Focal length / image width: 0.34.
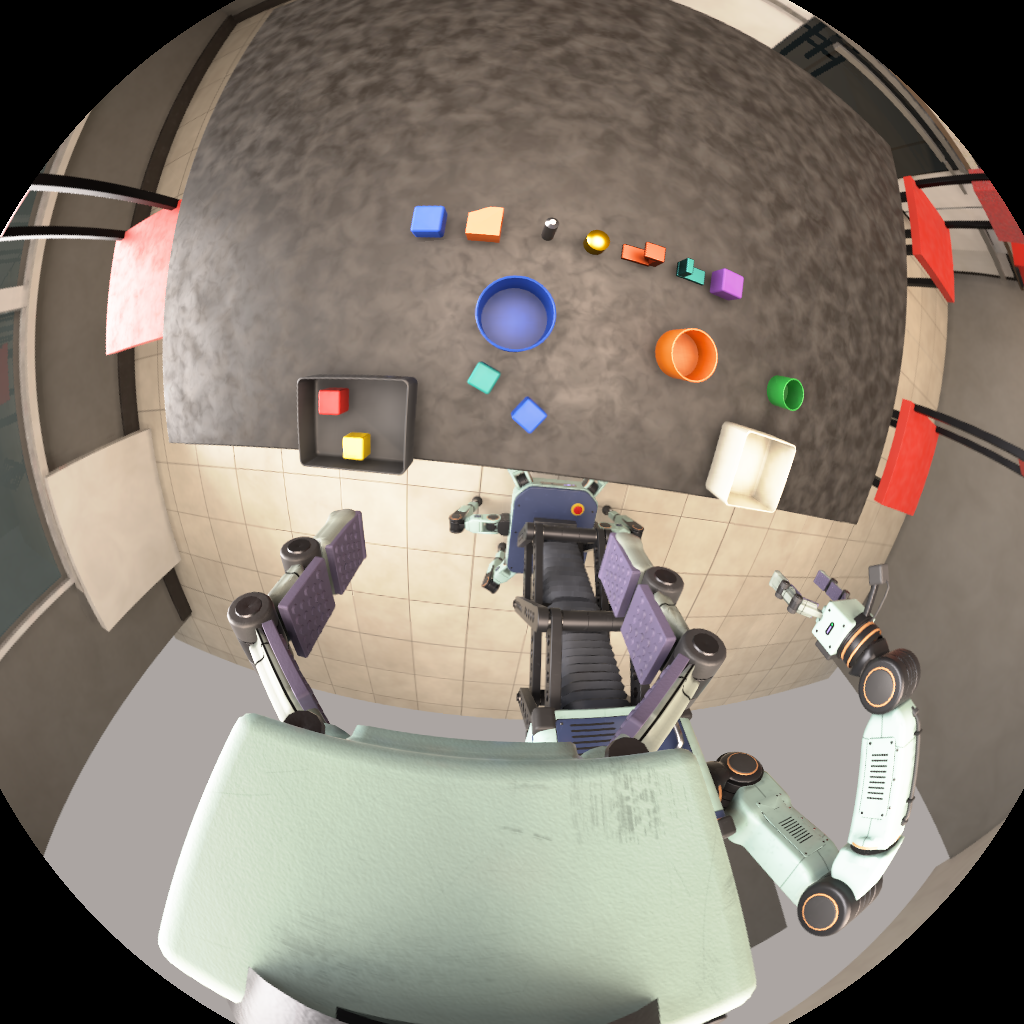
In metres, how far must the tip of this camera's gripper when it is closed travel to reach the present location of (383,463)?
0.439

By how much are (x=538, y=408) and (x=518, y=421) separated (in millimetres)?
34

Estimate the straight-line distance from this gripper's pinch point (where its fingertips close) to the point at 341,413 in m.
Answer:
0.444

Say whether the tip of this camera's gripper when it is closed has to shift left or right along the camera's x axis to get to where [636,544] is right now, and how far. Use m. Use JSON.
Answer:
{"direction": "right", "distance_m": 0.060}

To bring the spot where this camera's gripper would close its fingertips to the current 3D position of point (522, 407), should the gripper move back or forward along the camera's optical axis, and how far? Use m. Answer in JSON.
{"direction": "forward", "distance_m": 0.335}

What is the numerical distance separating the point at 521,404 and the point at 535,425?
36 mm

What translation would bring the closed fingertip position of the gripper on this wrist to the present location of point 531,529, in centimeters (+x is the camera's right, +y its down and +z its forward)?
(6.7, 3.5, 85.1)

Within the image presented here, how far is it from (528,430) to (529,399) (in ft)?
0.146

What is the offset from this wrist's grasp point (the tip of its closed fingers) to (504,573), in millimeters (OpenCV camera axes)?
(-19, 235, 1272)

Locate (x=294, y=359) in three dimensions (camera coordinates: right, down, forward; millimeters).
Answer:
(-354, -248, 458)

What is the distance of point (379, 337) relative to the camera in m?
0.455

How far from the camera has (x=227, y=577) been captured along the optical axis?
5.706 ft

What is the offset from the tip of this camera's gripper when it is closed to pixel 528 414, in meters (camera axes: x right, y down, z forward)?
(0.034, -0.151, 0.339)

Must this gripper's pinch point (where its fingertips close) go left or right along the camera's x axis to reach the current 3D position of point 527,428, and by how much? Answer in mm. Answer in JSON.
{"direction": "right", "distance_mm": 33}

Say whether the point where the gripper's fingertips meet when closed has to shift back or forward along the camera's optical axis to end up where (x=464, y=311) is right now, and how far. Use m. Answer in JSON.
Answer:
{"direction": "forward", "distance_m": 0.306}

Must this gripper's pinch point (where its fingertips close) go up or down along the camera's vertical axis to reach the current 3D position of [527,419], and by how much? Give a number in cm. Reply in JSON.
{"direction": "up", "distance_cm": 14.4}

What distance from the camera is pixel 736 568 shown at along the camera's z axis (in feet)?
5.810

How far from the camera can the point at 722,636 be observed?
2024mm

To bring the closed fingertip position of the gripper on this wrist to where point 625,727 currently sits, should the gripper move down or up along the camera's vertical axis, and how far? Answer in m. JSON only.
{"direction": "down", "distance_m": 0.033}

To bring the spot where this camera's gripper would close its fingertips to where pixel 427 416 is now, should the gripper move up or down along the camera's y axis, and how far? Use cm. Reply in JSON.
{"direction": "up", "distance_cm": 16.0}
